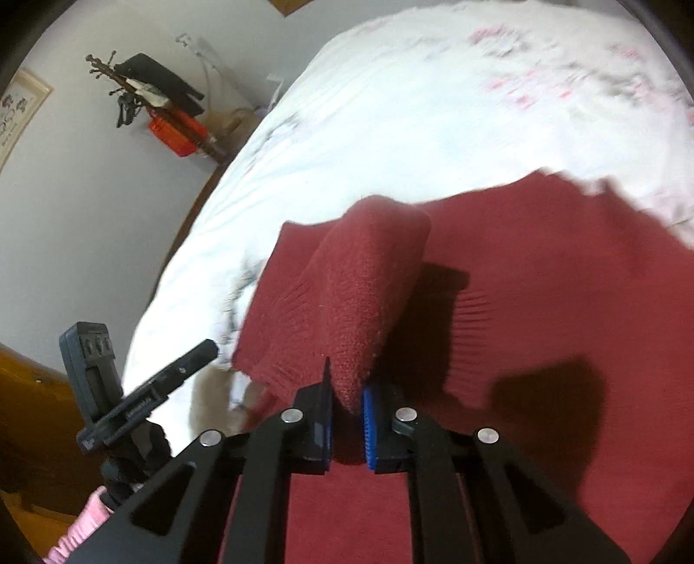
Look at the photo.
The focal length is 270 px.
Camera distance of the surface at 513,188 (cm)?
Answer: 19.0 centimeters or so.
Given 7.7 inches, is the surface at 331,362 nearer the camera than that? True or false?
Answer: True.
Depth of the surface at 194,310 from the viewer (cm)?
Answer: 38.8 centimeters.
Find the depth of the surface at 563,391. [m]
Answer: It's about 0.122 meters away.
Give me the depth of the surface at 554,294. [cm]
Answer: The depth is 14.9 centimeters.
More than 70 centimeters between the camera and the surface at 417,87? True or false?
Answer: False.
